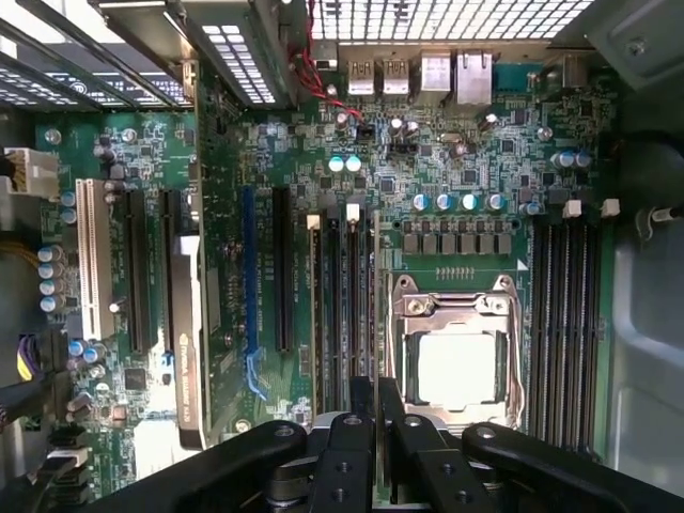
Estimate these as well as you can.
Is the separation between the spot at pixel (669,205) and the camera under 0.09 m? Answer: Nope
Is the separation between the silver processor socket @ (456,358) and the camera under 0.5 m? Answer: Yep
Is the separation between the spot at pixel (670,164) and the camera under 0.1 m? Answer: Nope
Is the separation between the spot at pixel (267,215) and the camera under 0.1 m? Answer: Nope
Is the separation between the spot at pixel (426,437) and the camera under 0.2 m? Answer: Yep
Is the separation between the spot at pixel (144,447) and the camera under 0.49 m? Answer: Yep
